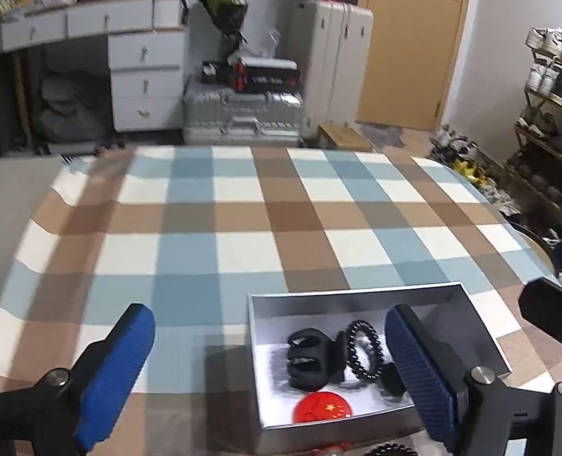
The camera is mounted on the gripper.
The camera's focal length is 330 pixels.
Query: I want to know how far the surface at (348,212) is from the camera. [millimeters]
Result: 439
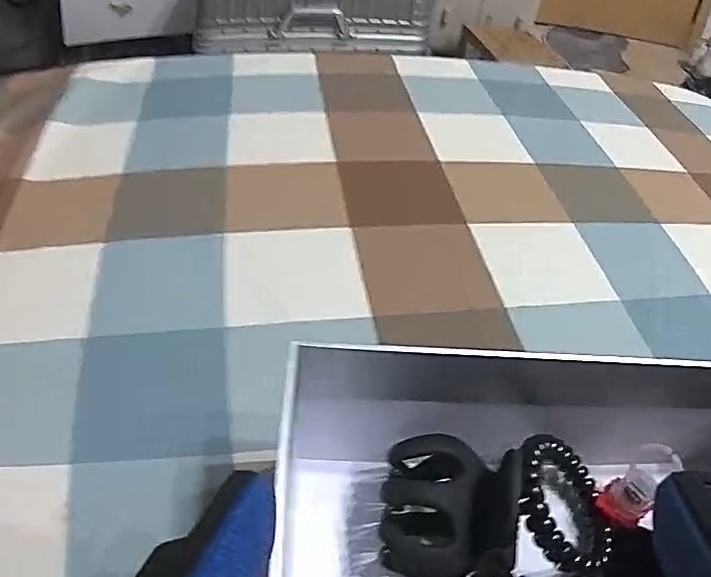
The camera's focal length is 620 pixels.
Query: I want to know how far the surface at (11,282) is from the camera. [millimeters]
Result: 273
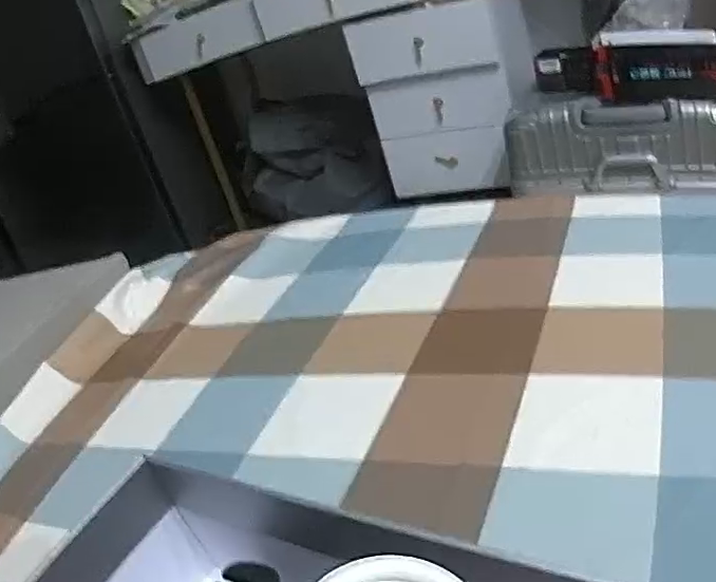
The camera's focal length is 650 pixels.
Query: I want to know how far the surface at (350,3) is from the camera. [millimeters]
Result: 1391
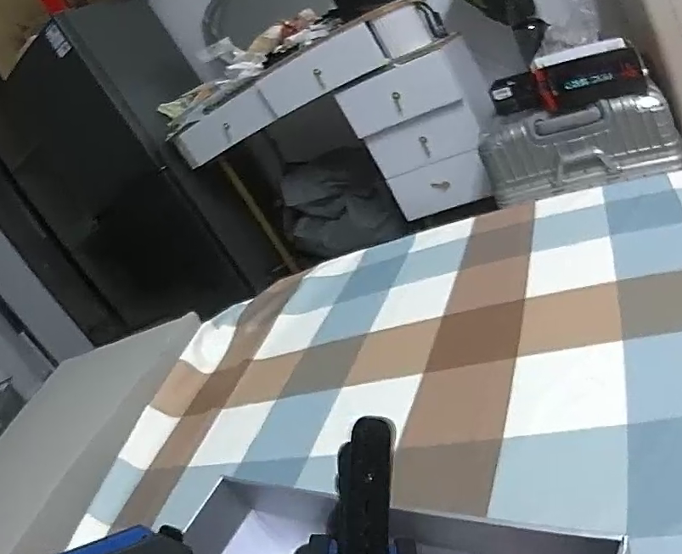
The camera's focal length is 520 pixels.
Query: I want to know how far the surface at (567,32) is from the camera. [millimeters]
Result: 1257
